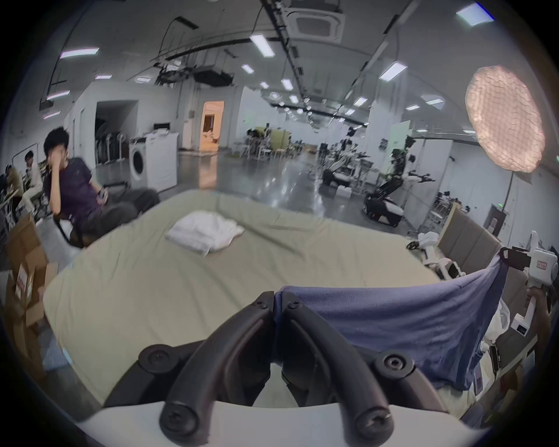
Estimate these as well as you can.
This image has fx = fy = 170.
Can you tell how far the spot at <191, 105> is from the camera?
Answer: 5.10m
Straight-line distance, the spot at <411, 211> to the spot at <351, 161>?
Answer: 1.91m
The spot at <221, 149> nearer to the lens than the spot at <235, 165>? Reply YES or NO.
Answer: NO
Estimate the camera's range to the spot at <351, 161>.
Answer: 3.73m
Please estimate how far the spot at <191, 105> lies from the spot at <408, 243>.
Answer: 8.04m
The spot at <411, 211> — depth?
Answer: 2.59m
